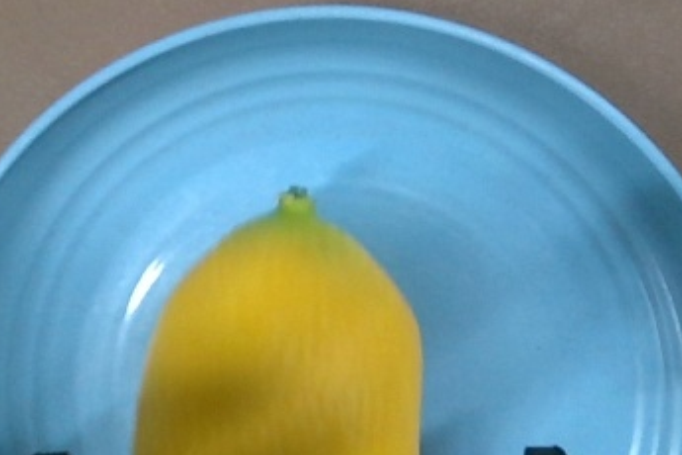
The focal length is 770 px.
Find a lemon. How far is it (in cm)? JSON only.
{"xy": [275, 444], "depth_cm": 13.6}
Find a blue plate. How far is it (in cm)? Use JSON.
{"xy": [566, 275], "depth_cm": 17.7}
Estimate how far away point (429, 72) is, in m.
0.17
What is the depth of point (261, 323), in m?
0.14
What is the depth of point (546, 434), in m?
0.18
